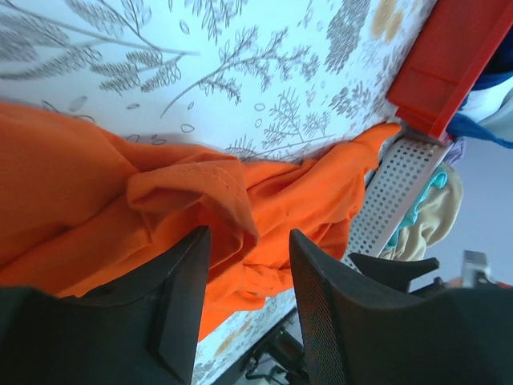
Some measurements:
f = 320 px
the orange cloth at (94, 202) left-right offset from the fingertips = Left 5 cm
